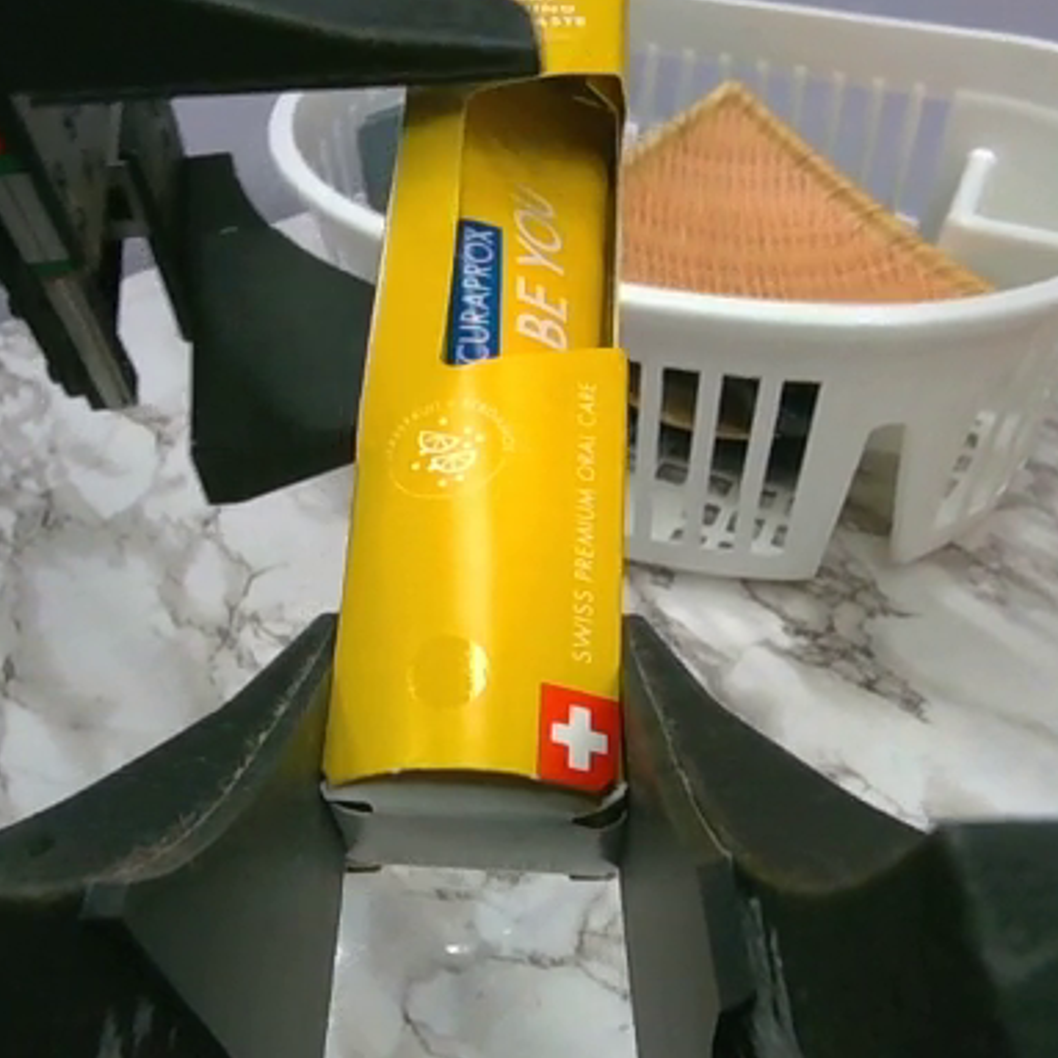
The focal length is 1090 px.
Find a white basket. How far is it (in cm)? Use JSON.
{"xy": [1037, 158], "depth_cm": 56.6}
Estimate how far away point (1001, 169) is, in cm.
57.9
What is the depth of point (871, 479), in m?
0.519
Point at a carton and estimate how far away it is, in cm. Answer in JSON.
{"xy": [473, 752], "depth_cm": 11.5}
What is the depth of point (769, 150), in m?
0.599
